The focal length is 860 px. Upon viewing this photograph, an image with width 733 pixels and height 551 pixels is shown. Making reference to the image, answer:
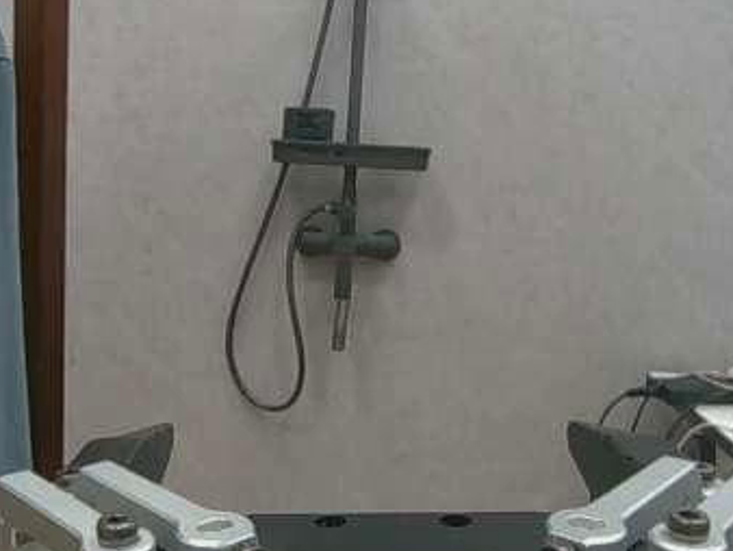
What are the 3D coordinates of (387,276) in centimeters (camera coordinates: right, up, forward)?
(3.8, -0.1, 162.9)

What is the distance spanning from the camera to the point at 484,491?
1678mm

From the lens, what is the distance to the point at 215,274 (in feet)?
5.364

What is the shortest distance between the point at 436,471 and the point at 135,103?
0.916 m

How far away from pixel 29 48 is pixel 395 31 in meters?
0.914

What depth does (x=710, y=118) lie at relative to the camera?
5.172ft

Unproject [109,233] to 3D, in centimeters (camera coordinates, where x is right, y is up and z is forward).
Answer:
(-49.8, 8.2, 162.9)

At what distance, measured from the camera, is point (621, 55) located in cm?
156.6

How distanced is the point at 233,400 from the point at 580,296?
69.3cm

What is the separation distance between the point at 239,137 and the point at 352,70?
25.2 cm

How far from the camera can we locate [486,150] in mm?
1595

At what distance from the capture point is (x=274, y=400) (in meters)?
1.666

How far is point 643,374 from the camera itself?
1640mm

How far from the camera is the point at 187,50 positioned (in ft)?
5.192

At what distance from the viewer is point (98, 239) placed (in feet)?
5.353

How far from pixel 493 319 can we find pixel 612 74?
50.3cm

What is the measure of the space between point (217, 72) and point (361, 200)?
36.2 cm

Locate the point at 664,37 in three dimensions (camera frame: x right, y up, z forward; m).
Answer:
(0.543, 0.434, 1.560)
